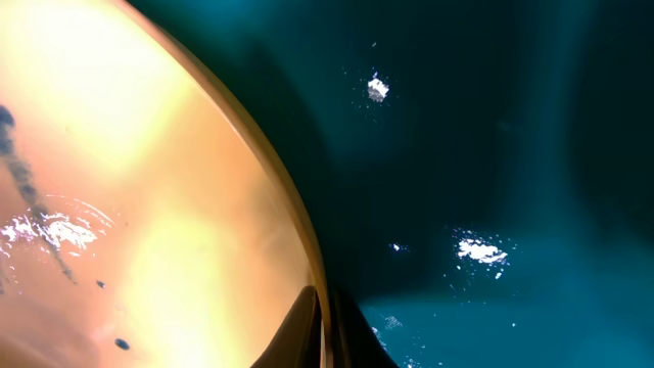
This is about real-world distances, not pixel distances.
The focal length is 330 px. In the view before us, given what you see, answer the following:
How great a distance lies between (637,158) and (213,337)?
0.120 metres

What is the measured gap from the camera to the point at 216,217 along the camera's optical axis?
0.088 m

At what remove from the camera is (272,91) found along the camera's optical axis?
0.076 m

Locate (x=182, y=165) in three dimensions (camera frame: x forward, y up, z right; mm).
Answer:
(83, 4, -36)

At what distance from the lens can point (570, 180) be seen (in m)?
0.069

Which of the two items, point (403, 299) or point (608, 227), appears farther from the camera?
point (403, 299)

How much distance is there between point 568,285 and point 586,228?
0.052 feet

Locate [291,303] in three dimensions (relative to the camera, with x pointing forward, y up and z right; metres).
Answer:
(0.096, -0.035, -0.009)

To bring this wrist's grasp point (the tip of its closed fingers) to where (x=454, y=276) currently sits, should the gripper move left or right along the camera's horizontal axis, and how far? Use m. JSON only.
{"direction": "right", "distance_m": 0.034}

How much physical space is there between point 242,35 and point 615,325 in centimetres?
11.0

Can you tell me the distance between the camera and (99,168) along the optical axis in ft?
0.293

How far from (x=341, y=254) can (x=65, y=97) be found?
0.081m

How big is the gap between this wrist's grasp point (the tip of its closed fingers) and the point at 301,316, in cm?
2.2

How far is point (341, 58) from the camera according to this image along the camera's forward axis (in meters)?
0.071

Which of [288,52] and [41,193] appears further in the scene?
[41,193]

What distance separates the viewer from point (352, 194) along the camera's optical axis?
84 mm

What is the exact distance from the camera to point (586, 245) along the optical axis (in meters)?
0.073

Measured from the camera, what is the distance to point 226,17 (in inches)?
2.82

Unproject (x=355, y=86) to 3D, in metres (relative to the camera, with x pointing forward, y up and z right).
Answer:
(0.073, 0.021, 0.007)

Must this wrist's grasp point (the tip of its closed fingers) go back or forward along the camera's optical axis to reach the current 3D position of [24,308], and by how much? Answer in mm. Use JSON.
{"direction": "forward", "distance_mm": 31}

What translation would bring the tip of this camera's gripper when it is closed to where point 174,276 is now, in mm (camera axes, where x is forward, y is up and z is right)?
(6, 6, -45)

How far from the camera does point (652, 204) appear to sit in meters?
0.067

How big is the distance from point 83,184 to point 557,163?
0.119 meters

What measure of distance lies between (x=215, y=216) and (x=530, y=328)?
0.088 m

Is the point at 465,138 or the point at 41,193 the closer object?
the point at 465,138
